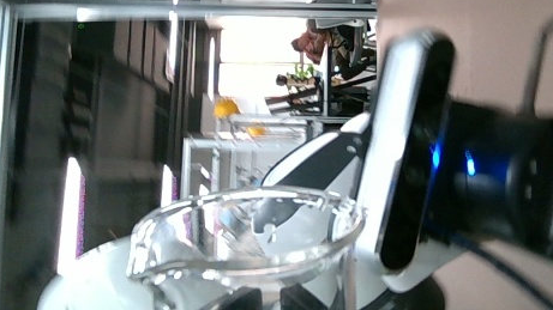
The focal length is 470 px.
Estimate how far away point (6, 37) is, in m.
1.35
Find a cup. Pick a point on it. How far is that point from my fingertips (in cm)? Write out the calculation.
Where the fingertips would meet: pixel (275, 289), depth ≈ 16.4 cm
Cup: pixel (246, 268), depth ≈ 10.3 cm
Ahead = object depth - fingertip depth = 10.3 - 16.4 = -6.1 cm
Right of the fingertips ≈ -0.2 cm
Down from the fingertips ≈ -2.7 cm
Total distance = √(ahead² + right² + down²) = √((-6.1)² + (-0.2)² + (-2.7)²) = 6.7 cm
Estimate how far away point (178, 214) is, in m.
0.14
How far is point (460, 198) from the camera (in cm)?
20.7
